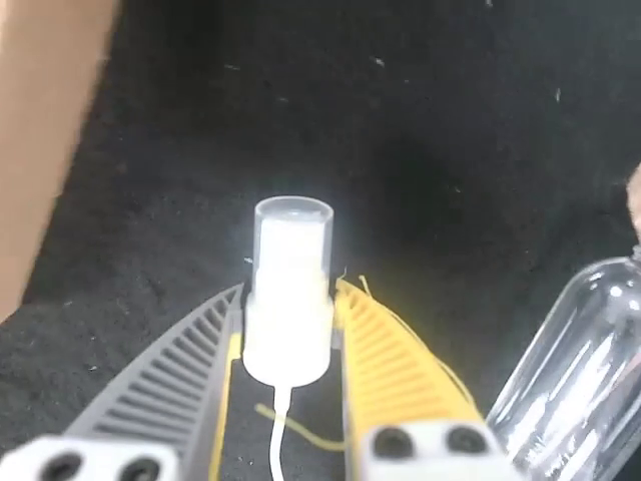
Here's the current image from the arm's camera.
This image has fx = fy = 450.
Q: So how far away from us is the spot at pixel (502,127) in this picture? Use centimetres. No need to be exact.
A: 15 cm.
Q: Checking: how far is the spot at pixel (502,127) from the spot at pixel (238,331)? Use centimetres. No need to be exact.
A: 11 cm.
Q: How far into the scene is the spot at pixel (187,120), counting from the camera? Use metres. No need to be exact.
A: 0.15 m.
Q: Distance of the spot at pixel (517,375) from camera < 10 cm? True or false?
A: False.
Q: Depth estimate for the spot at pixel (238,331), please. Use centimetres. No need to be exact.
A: 12 cm.
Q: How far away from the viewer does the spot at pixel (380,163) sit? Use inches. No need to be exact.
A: 6 in.
